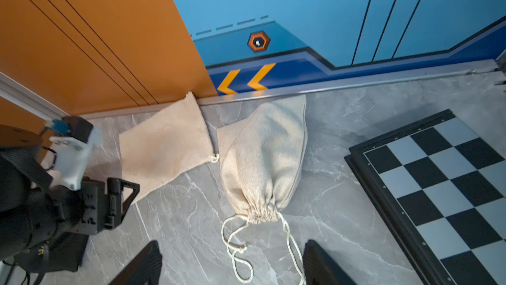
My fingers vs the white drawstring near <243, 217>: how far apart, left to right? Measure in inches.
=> right 0.7 in
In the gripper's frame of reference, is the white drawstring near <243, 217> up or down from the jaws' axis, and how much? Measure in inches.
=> down 5.6 in
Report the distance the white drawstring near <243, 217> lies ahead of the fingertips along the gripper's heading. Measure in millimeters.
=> roughly 155 mm
